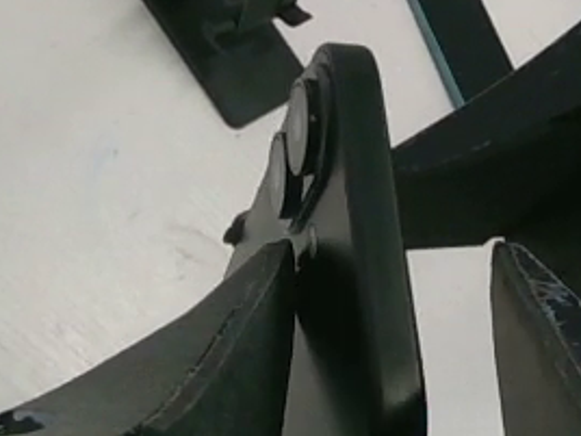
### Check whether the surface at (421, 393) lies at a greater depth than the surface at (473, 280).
No

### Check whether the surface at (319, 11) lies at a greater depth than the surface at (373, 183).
Yes

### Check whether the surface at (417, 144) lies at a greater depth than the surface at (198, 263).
No

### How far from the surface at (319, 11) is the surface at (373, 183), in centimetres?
48.5

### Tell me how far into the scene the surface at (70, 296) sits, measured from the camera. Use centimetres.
45.2

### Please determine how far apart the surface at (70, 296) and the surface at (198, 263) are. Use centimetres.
7.2

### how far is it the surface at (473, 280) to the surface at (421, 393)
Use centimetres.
47.6

